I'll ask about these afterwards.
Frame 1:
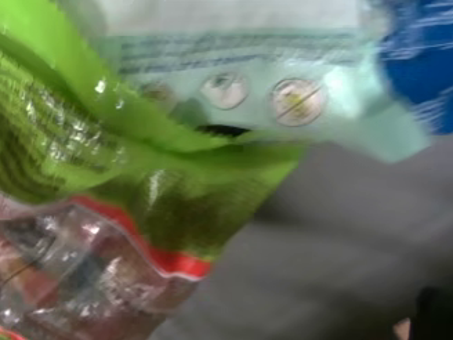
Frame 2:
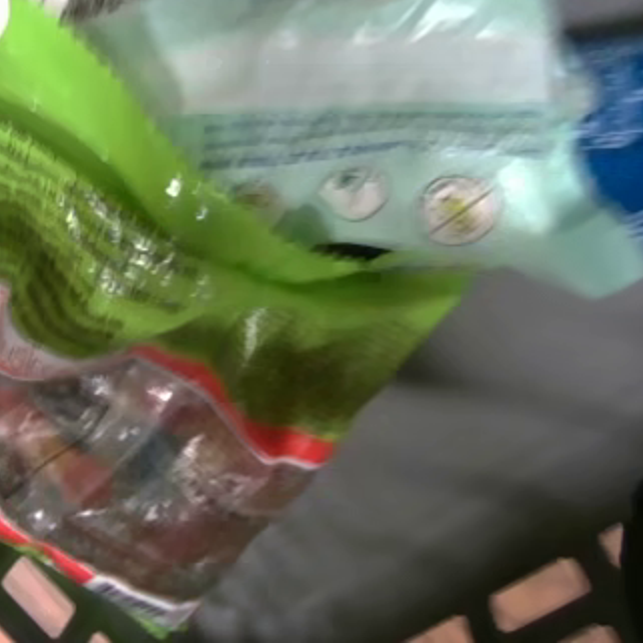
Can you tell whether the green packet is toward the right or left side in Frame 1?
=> left
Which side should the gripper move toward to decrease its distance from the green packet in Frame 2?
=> left
